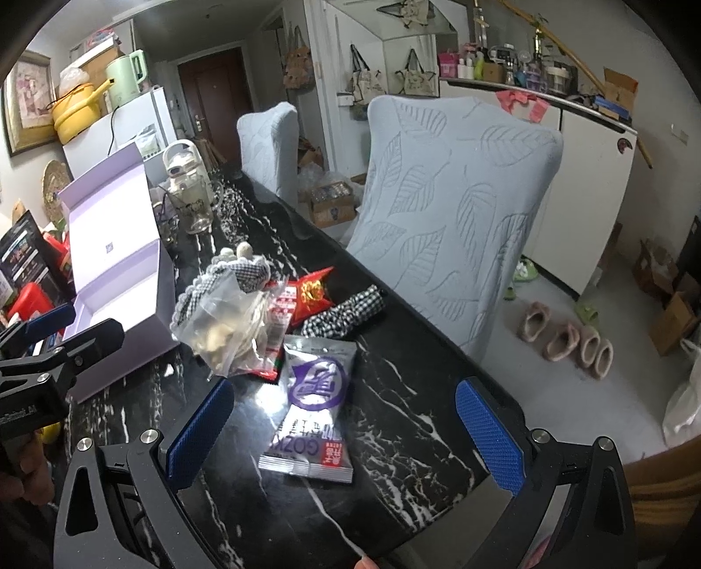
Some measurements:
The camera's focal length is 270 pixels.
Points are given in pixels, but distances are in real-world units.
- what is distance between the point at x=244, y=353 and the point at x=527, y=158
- around 46.7 cm
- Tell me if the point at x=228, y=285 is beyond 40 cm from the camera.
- no
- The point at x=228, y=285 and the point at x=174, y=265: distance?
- around 27.3 cm
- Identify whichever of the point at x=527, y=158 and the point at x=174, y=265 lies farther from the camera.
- the point at x=174, y=265
